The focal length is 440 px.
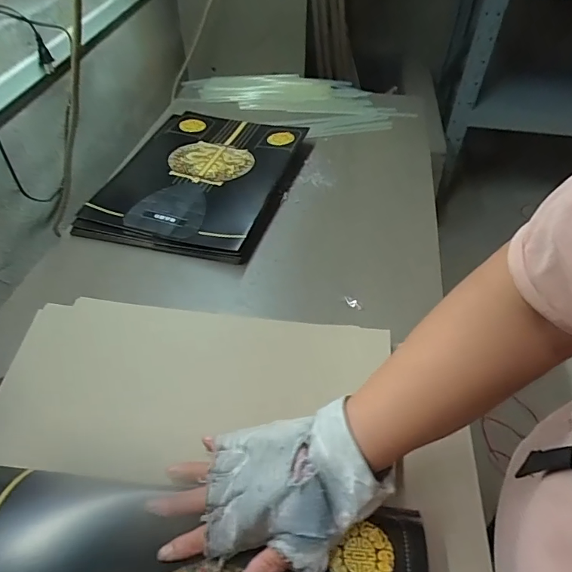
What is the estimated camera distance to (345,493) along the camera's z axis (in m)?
0.342

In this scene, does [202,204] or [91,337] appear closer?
[91,337]

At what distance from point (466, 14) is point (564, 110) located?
84.3cm

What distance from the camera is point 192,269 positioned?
66.6cm

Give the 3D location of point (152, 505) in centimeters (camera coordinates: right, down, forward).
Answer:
(-11.4, 18.9, 37.5)

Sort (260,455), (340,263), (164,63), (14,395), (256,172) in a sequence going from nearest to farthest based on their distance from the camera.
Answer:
(260,455) → (14,395) → (340,263) → (256,172) → (164,63)

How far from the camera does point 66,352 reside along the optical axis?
525mm

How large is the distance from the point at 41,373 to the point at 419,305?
0.548 metres

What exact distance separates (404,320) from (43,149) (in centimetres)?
71.9

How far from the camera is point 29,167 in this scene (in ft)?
2.510

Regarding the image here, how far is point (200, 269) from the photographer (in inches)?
26.06

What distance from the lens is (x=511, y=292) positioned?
30.7 cm

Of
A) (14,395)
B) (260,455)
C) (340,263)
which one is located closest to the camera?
(260,455)

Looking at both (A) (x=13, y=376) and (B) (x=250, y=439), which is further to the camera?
(A) (x=13, y=376)

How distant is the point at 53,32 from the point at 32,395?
0.598 meters

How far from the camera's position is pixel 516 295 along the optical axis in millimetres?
305

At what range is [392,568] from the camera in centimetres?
35.4

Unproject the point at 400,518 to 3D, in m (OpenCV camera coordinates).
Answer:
(0.102, 0.207, 0.388)

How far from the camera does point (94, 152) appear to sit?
1048 millimetres

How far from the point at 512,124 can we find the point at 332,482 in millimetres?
1801

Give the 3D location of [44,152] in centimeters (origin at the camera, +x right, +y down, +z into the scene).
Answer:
(-45.1, -25.0, 81.6)

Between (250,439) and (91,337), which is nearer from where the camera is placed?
(250,439)

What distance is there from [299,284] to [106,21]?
759 millimetres
